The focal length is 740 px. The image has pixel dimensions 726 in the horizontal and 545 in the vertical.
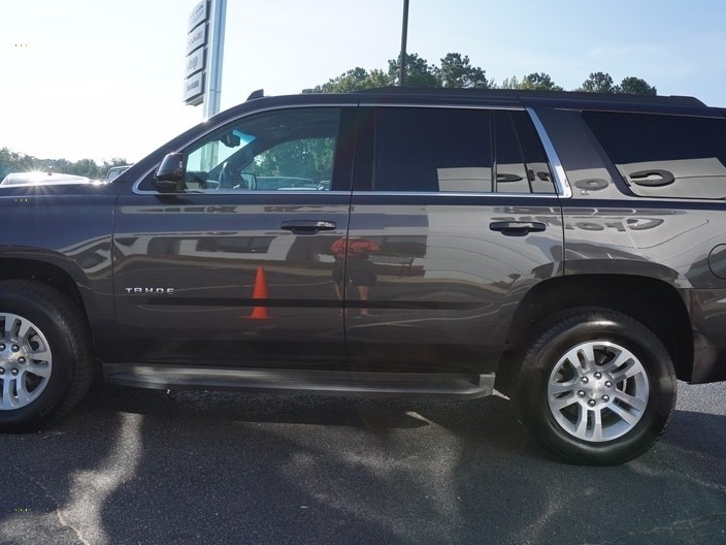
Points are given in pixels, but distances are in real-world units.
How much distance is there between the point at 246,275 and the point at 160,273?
1.59ft

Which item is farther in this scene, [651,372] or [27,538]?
[651,372]

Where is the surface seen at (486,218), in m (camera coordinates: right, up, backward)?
(0.65, 0.29, -3.94)

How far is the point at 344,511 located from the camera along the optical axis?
3278 mm

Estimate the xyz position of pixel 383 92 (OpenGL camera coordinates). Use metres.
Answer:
(0.12, 1.04, -4.25)

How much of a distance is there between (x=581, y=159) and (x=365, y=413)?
2.06m

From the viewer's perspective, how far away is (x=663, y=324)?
14.0 feet

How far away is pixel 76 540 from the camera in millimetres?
2901

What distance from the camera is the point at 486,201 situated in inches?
156

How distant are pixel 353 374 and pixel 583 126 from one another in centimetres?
188

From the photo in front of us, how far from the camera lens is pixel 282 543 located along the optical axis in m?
2.95

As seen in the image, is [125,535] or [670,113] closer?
[125,535]

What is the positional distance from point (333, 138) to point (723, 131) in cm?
218

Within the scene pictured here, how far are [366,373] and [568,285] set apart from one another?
1206mm

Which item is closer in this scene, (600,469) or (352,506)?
(352,506)

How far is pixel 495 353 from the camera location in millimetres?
4053

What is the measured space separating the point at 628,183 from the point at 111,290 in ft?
9.43

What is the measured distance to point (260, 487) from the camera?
11.5ft

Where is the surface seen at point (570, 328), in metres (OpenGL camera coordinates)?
(1.09, -0.29, -3.97)

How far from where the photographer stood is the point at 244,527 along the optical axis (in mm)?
3070

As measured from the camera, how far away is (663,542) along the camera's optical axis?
3.11 meters
